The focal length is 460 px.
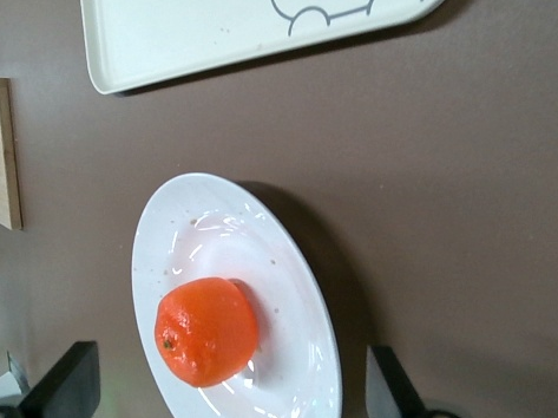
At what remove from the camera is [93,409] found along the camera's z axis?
145 mm

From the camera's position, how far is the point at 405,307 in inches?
9.96

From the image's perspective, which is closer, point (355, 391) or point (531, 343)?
point (531, 343)

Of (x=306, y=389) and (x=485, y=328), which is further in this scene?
(x=306, y=389)

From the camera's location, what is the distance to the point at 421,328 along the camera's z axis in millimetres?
248

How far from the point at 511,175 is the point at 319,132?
11.0 cm

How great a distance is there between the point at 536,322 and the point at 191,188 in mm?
222

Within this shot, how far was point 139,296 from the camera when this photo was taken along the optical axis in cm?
40.4

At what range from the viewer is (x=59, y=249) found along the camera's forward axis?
622mm

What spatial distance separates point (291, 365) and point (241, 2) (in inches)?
9.72

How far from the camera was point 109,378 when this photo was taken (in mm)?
569

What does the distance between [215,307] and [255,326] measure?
36 mm

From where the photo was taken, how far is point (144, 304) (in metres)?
0.40

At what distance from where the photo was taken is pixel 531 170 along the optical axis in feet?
0.65

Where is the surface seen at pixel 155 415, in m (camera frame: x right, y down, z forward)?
(-0.133, 0.220, 0.492)

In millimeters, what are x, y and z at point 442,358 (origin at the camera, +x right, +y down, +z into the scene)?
(85, 77, 242)

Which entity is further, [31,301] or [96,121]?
[31,301]
